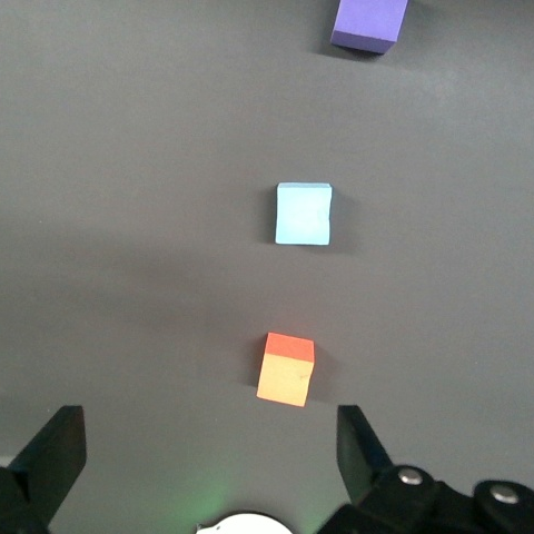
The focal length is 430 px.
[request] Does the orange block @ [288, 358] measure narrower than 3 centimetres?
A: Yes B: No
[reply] B
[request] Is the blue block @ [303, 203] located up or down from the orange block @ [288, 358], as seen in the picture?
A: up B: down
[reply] A
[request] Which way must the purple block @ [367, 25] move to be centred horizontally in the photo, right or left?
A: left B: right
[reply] A
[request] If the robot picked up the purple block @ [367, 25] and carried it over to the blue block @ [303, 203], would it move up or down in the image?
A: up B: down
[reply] B
